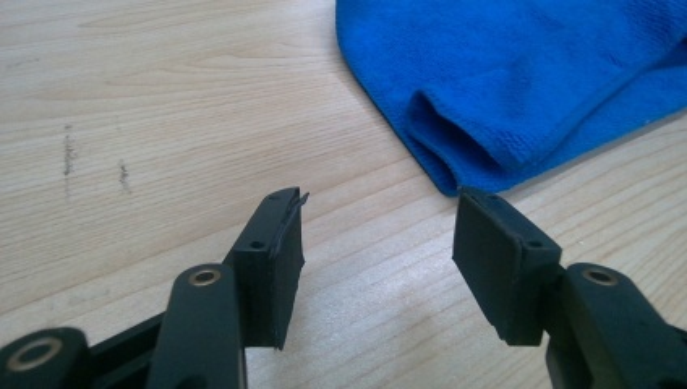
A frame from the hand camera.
distance from camera to pixel (290, 99)? No need to be exact. Use a full sentence. -> From the viewpoint of this photo, pixel (290, 99) is 179 millimetres away.
What depth does the camera see pixel (115, 78) at? No need to be exact. Use a full sentence. -> The camera's distance to pixel (115, 78) comes out to 178 millimetres.
From the camera, how far is pixel (422, 239)? No need to be exact. Use a full sentence. -> The z-distance from the camera to pixel (422, 239) is 140 millimetres.
How much more distant from the viewpoint is pixel (603, 138) than pixel (514, 307)? No need to be exact. Use a full sentence. -> Depth-wise, pixel (603, 138) exceeds pixel (514, 307) by 98 millimetres.
What's the distance between pixel (443, 277) and pixel (514, 307)? No need to be exact. Use a full sentence. -> Going straight from pixel (443, 277) to pixel (514, 307) covers 59 millimetres.
